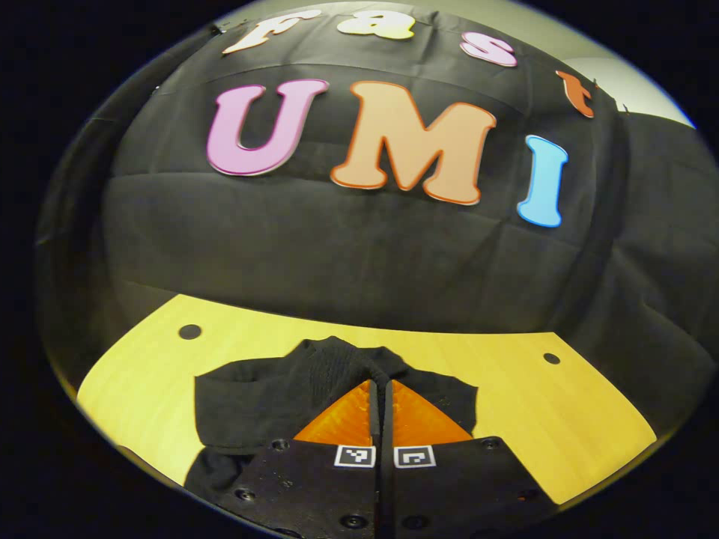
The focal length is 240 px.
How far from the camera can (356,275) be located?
0.509 meters

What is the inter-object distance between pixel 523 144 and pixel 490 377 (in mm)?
648

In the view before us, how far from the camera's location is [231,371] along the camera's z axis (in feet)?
0.955

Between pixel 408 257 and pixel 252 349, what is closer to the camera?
pixel 252 349

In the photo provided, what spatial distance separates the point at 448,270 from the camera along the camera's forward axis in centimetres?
52.4

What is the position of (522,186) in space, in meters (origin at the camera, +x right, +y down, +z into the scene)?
(0.399, -0.242, 0.455)

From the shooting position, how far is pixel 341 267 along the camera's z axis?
49.9 centimetres

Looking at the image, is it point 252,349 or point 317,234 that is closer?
point 252,349

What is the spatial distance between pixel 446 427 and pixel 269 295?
1.670 feet

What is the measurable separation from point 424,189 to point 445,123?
18.8 cm

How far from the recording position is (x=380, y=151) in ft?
1.397

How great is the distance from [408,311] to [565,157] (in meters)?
0.697

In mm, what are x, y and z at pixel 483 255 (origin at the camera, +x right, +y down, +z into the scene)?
(298, -39, 515)

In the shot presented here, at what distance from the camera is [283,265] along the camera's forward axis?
497 mm

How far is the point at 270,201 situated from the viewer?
17.97 inches

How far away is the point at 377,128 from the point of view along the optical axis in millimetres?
405

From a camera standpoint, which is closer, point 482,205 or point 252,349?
point 252,349

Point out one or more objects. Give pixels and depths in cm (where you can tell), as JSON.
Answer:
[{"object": "light wooden table", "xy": [565, 434]}, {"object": "black garment", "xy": [258, 397], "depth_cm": 25.8}]
